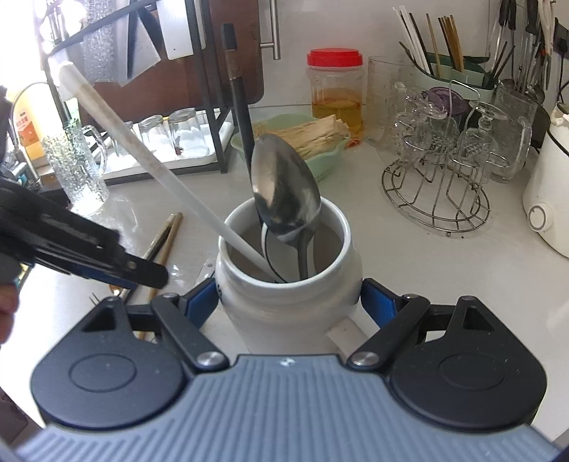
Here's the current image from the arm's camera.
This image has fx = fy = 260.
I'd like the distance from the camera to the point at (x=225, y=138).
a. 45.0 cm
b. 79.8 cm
a. 45.0 cm
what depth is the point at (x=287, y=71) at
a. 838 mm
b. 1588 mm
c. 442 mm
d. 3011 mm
c. 442 mm
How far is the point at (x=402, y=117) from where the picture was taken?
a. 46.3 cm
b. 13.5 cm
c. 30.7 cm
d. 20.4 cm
c. 30.7 cm
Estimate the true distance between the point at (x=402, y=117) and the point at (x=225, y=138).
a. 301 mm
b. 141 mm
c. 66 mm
a. 301 mm
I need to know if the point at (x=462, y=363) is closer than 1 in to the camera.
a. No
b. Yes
a. No
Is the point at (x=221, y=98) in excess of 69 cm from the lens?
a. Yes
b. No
b. No
